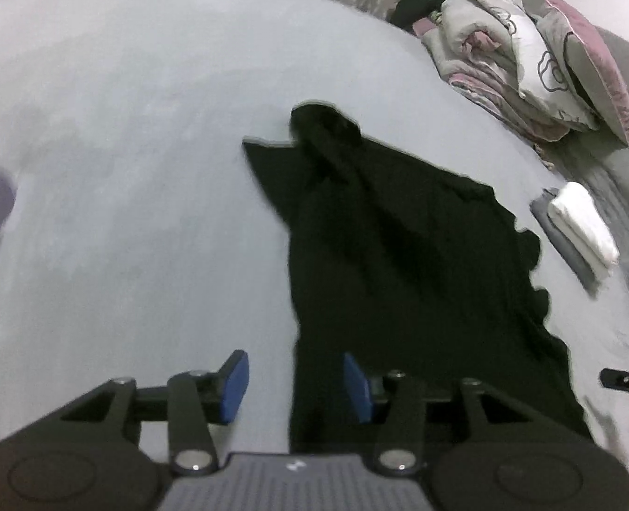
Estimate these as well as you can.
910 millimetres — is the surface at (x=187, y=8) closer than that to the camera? yep
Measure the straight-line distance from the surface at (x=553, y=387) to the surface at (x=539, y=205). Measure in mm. 376
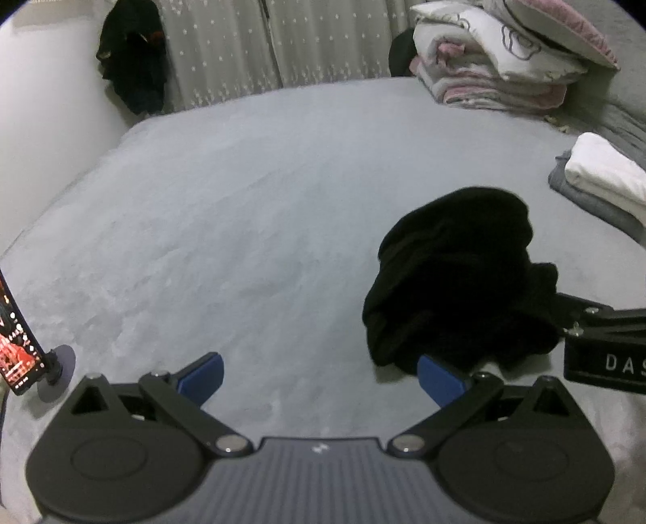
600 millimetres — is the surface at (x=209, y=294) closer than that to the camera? yep
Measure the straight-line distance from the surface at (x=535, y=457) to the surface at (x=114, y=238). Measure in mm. 541
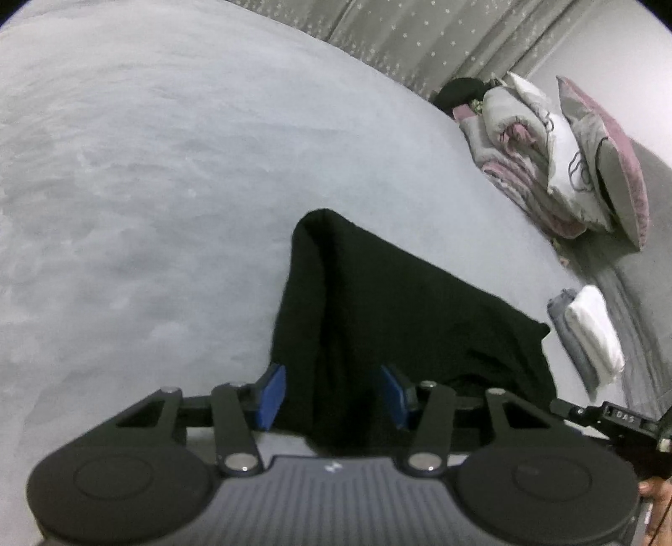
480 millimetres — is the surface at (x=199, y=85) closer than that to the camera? yep
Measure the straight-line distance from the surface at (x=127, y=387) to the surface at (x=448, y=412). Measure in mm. 141
